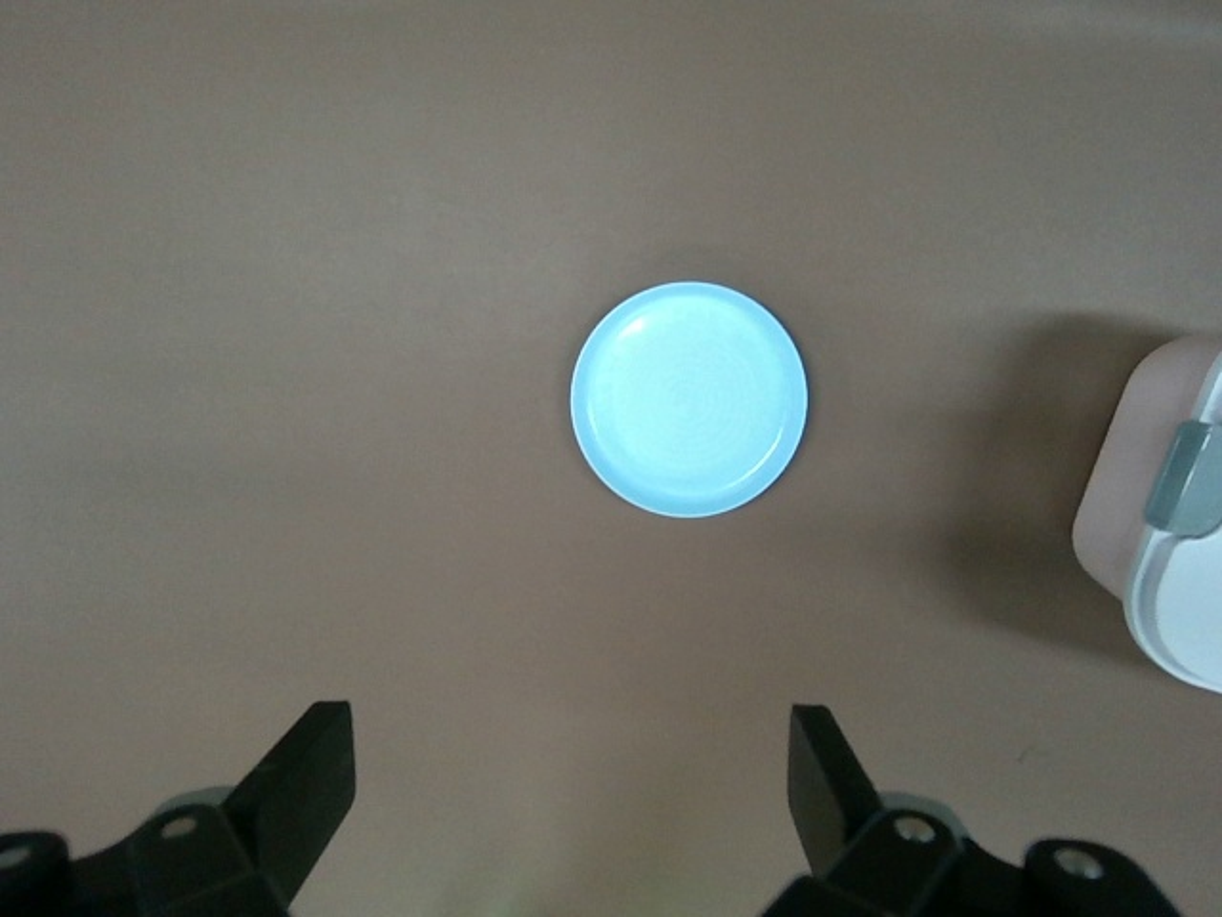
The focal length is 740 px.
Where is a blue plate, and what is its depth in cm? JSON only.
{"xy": [688, 400], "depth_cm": 59.8}
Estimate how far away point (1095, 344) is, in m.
0.557
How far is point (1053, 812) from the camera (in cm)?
62.8
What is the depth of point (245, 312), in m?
0.639
